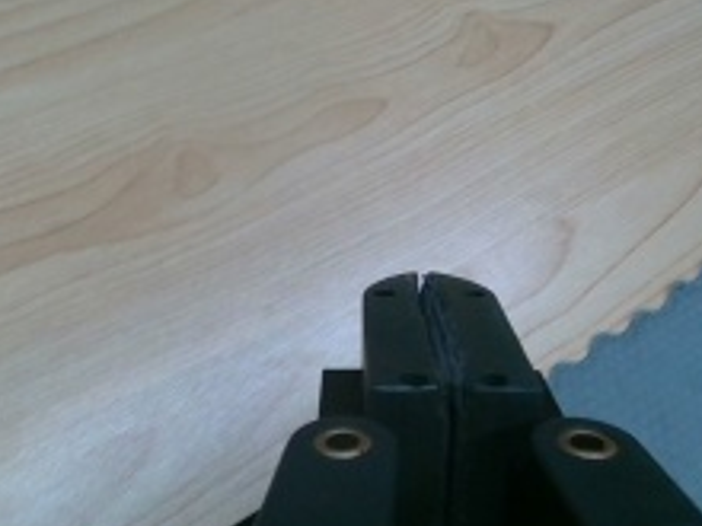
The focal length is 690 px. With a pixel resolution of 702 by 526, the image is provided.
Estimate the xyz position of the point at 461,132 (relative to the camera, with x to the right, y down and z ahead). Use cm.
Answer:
(3.1, -3.7, 19.7)

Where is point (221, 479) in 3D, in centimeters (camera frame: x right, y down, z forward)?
(-2.7, 4.5, 14.0)

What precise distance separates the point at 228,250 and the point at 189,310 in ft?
0.061

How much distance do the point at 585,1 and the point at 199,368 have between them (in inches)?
7.05

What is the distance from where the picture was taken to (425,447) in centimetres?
8.0

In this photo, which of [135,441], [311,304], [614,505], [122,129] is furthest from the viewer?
[122,129]

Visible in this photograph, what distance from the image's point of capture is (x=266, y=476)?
0.142 meters

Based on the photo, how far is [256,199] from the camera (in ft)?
0.582

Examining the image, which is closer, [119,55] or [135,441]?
[135,441]

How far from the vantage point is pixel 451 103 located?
7.98 inches

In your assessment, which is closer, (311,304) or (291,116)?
(311,304)

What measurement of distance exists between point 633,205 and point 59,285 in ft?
0.492

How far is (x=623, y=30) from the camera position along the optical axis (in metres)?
0.230

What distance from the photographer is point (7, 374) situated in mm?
146

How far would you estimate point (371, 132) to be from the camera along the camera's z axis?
7.62 inches

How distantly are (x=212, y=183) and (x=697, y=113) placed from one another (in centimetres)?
14.8

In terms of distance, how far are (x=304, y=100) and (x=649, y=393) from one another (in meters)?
0.119

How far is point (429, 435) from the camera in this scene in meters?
0.080

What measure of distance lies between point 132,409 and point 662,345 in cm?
12.5

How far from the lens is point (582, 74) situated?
0.708 ft

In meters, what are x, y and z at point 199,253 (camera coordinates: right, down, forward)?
(-0.036, -0.002, 0.167)

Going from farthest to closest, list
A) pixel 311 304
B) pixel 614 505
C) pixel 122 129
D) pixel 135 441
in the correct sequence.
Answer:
1. pixel 122 129
2. pixel 311 304
3. pixel 135 441
4. pixel 614 505

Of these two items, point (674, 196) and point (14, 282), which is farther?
point (674, 196)
